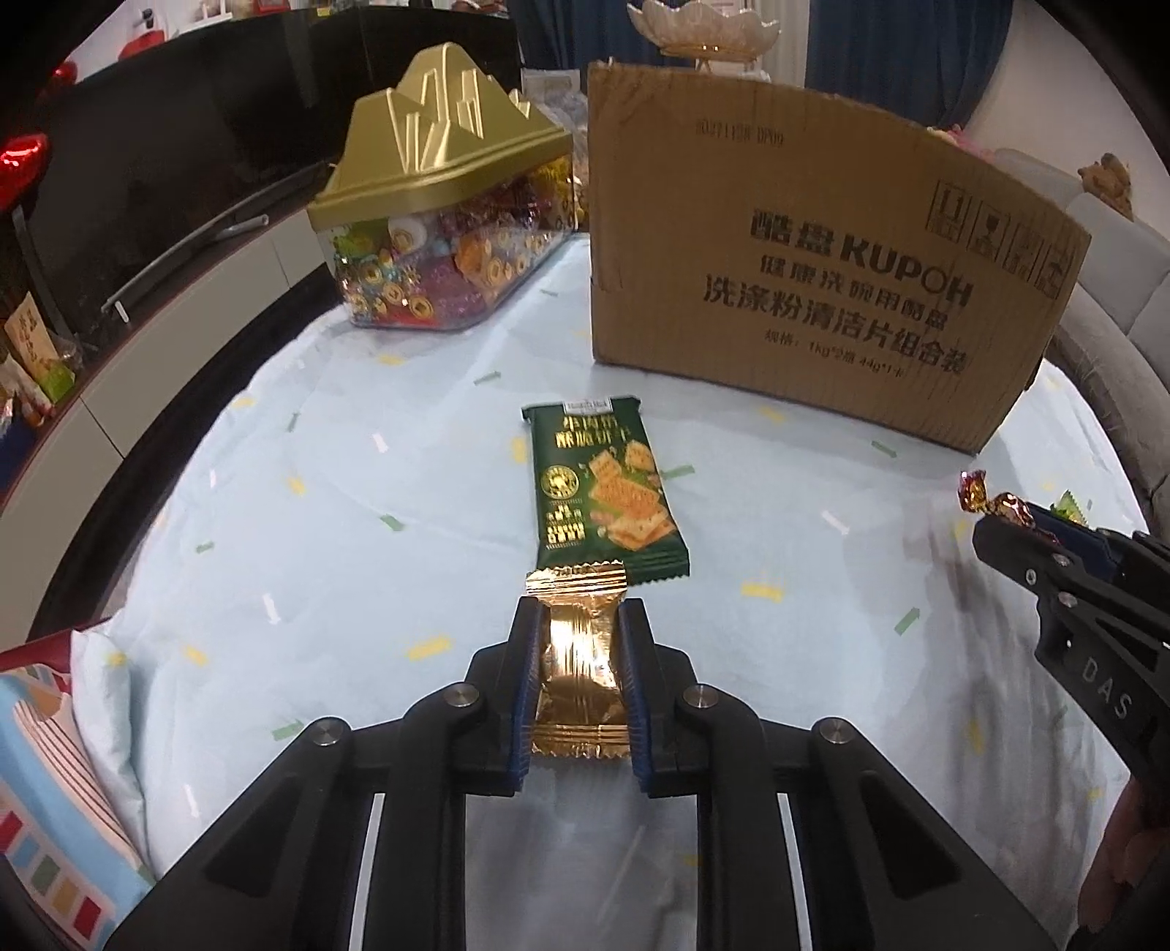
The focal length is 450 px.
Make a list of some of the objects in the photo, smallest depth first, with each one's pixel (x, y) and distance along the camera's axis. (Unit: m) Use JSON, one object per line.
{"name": "green cracker packet", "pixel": [600, 497], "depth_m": 0.162}
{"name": "plastic candy container", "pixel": [447, 189], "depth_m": 0.186}

